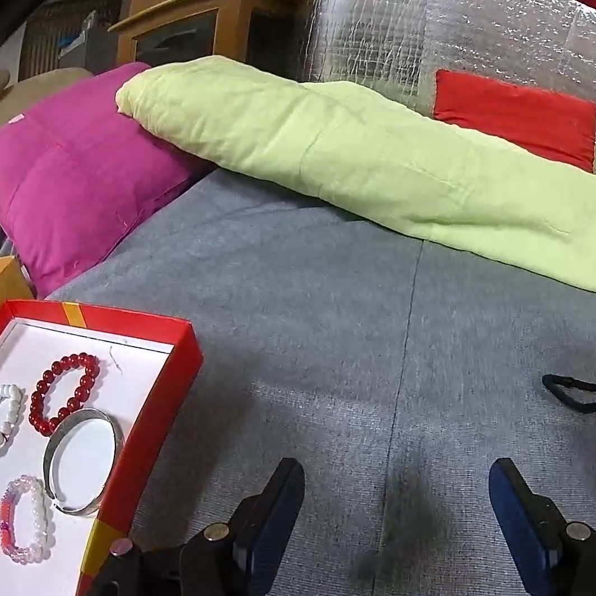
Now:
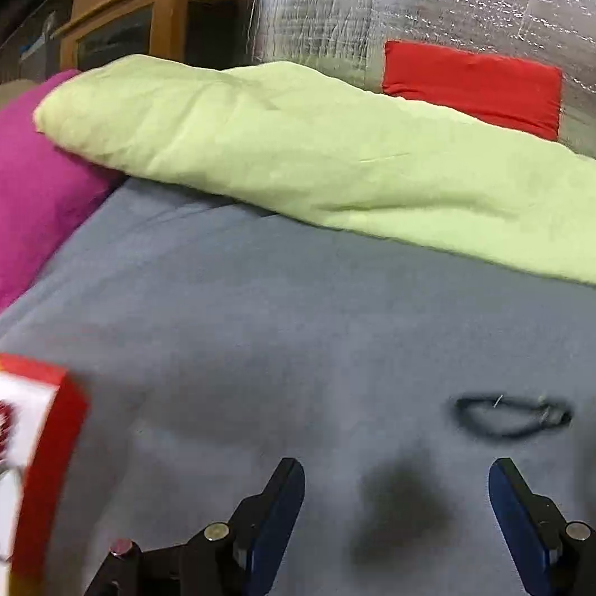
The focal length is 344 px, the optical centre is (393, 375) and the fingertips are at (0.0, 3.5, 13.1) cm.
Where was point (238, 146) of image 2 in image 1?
[336, 154]
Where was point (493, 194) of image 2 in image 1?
[551, 218]
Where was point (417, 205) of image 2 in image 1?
[489, 223]
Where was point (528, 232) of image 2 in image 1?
[579, 252]
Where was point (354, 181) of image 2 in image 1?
[440, 198]
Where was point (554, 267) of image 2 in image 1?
out of view
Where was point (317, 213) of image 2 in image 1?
[403, 222]
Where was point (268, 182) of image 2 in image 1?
[362, 190]
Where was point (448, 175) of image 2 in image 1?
[516, 200]
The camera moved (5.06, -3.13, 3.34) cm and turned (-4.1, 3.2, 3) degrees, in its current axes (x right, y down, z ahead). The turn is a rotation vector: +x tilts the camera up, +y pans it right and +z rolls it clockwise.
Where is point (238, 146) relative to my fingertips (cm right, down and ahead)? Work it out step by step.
Same point in image 1: (336, 154)
Lens distortion: too large to triangulate
Depth by eye ~ 21.5 cm
Right of the camera ~ -12.7 cm
Down from the camera ~ -18.8 cm
Offset = (right, down, depth) - fingertips = (-12.7, -18.8, 21.5) - (0.0, 3.5, 13.1) = (-12.7, -22.3, 8.4) cm
Between the fingers? no
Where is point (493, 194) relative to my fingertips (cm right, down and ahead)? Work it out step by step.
Same point in image 1: (551, 218)
Lens distortion: too large to triangulate
Depth by eye ~ 27.2 cm
Right of the camera ~ 9.0 cm
Down from the camera ~ -16.4 cm
Offset = (right, down, depth) - fingertips = (9.0, -16.4, 27.2) - (0.0, 3.5, 13.1) = (9.0, -19.9, 14.1) cm
Between the fingers? no
